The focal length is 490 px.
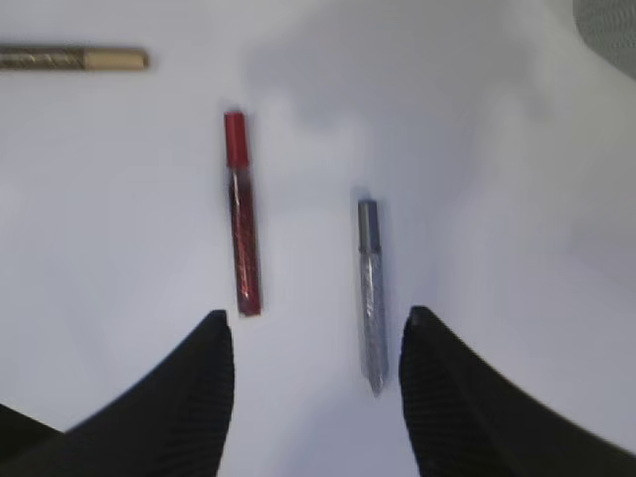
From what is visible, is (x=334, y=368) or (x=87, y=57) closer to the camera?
(x=87, y=57)

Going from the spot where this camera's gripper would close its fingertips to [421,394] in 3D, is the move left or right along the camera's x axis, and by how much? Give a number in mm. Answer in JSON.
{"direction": "right", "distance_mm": 22}

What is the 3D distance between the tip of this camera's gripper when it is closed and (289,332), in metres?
0.205

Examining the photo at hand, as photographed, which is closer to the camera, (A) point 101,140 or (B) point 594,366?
(A) point 101,140

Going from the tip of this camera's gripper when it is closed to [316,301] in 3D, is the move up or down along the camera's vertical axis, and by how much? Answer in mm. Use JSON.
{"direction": "down", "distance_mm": 28}

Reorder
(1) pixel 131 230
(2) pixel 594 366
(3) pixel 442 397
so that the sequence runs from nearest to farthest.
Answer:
(3) pixel 442 397 < (1) pixel 131 230 < (2) pixel 594 366

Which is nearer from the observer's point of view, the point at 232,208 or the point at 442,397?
the point at 442,397

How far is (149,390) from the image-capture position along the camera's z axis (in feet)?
0.267

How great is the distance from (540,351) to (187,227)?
0.246 meters

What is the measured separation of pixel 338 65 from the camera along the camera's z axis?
29.5 centimetres

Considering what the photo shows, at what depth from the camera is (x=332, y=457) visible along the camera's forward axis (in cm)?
33.5

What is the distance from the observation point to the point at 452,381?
84mm

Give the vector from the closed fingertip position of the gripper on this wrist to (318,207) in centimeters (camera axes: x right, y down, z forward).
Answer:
(0.0, -3.4, 18.6)

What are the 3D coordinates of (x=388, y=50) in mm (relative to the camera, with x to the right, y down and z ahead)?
(41, -102, 295)

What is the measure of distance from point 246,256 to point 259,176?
51 millimetres

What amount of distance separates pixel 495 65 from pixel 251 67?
0.148 metres

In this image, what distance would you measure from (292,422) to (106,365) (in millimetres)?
127

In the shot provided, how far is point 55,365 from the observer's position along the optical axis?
31.7 centimetres

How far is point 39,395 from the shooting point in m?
0.319

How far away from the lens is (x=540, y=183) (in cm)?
31.0

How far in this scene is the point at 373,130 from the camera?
302 millimetres

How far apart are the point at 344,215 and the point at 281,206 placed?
40 mm

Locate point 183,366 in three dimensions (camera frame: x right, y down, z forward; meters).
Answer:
(-0.025, 0.026, 0.089)

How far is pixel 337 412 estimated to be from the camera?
0.330m

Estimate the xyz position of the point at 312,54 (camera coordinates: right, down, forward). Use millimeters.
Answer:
(-5, -100, 294)

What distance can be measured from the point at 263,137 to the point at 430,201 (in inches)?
4.42

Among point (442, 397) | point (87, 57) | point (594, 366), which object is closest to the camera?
point (442, 397)
